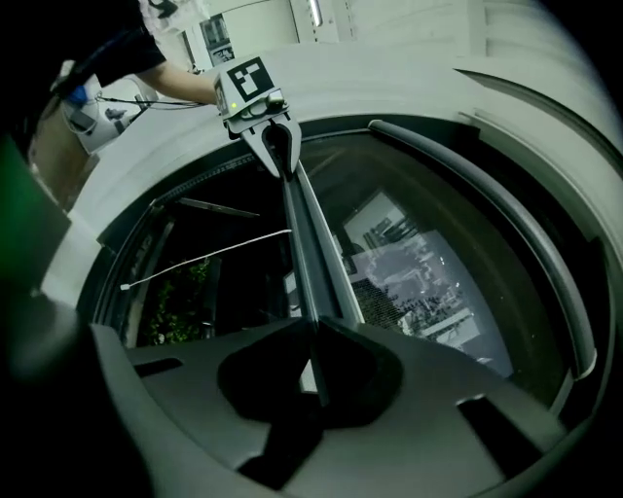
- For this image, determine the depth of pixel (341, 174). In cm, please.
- 23.5cm
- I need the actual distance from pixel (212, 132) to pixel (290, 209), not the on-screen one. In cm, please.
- 43.8cm
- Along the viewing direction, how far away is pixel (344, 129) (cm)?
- 38.3cm
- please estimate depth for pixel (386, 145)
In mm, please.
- 295mm
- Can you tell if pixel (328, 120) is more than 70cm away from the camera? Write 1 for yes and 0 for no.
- 0
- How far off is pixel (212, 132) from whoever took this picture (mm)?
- 330mm
